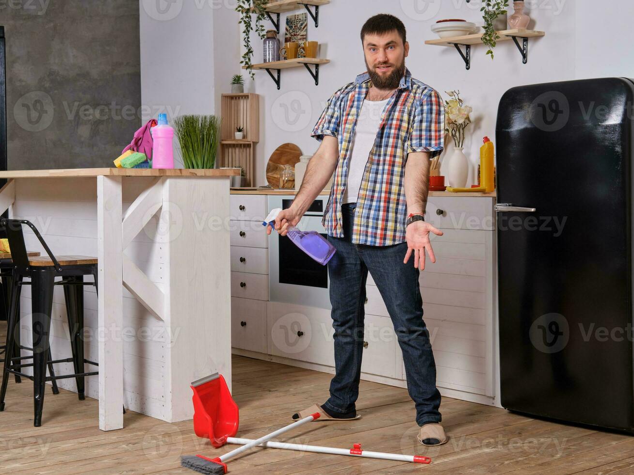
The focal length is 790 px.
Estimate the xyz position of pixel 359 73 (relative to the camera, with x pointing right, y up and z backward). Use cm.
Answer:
(26, 99, -478)

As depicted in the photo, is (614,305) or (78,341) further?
(78,341)

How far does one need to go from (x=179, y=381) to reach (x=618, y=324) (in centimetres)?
178

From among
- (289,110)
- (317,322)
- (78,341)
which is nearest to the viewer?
(78,341)

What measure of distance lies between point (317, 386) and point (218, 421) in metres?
1.01

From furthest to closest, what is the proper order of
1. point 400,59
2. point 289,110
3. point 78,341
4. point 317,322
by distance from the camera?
1. point 289,110
2. point 317,322
3. point 78,341
4. point 400,59

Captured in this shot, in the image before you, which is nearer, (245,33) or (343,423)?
(343,423)

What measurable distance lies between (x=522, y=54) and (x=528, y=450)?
198cm

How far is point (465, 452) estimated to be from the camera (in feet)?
9.43

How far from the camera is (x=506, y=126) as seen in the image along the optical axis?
3.35 m

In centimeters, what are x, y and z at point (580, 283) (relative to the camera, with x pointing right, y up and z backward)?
(105, -18, -314)

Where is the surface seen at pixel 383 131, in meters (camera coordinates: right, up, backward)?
(0.26, 0.41, -3.07)

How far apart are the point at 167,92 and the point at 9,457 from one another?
11.5 feet

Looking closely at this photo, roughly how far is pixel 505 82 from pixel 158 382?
224 cm

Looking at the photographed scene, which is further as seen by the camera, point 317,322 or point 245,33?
point 245,33

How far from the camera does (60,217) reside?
13.4 feet

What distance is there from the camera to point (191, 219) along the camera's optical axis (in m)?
3.33

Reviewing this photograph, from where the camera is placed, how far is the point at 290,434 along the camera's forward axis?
3.16 metres

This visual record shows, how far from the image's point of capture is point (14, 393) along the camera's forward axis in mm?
3874

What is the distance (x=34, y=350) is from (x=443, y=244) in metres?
1.87

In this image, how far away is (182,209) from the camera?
3299mm

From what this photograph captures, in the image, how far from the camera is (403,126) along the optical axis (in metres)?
3.06

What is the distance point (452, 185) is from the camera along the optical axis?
3976 mm
